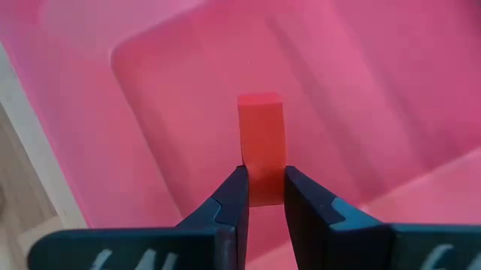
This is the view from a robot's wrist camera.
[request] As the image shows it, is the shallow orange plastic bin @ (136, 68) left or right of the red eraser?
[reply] left
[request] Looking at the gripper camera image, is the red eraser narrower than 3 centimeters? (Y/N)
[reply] Y
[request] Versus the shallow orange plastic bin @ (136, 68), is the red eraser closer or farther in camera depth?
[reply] closer
